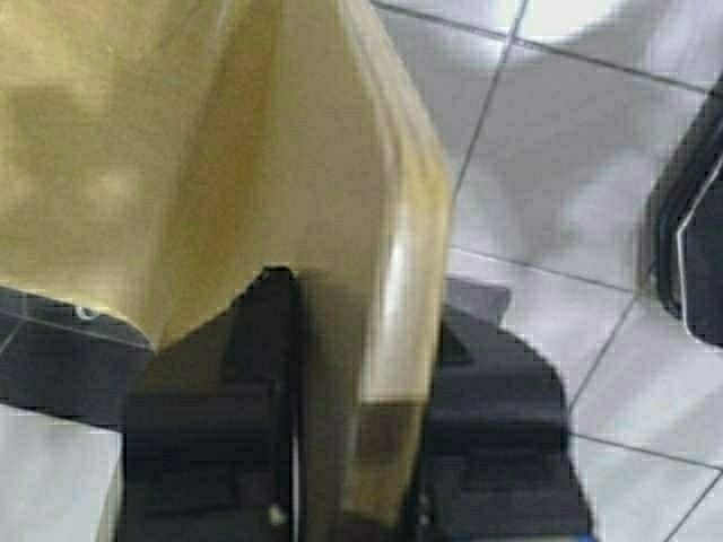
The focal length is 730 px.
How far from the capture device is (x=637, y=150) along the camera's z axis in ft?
2.87

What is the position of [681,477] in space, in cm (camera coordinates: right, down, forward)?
(46.7, 36.1, 118.4)

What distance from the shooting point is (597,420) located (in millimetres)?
1121

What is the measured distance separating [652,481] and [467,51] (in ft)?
2.58

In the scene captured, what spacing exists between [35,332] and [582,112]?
0.79 m

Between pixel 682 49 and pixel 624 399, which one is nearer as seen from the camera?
pixel 682 49

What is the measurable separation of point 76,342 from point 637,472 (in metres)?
0.89

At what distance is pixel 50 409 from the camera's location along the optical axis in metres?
0.93

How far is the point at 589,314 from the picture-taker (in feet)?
3.31

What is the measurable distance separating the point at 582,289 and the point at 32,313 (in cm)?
76.9

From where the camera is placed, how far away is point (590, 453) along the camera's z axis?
1163 mm

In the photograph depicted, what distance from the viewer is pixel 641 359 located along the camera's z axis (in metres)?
1.05

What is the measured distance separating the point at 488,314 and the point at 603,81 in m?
0.36

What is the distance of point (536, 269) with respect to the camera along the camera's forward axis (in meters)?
0.97

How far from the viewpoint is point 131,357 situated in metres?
1.05

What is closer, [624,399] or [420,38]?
[420,38]

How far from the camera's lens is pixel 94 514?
87.6 centimetres

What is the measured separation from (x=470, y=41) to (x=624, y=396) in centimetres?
59.0

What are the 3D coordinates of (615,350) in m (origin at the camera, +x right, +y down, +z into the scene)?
(0.315, 0.136, 1.041)

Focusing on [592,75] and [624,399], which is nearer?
[592,75]

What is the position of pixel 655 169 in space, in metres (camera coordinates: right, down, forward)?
(0.317, -0.104, 0.886)
